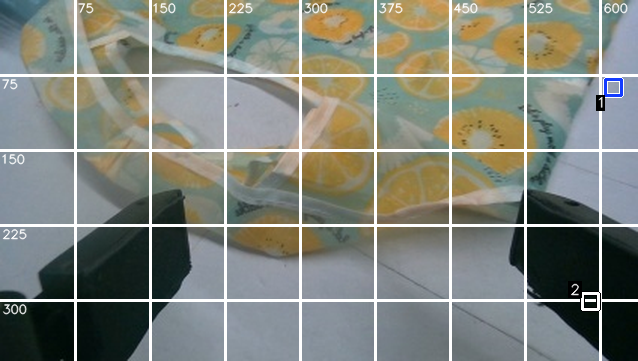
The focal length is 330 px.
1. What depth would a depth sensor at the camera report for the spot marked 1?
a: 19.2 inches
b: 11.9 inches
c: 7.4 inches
c
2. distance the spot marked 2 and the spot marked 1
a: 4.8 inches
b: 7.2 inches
b
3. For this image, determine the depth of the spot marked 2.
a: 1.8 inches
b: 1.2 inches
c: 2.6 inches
c
